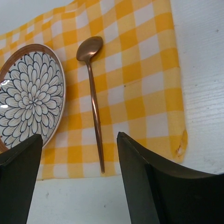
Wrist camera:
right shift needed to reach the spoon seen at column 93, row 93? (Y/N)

Y

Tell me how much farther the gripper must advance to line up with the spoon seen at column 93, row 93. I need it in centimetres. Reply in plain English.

About 11.4 cm.

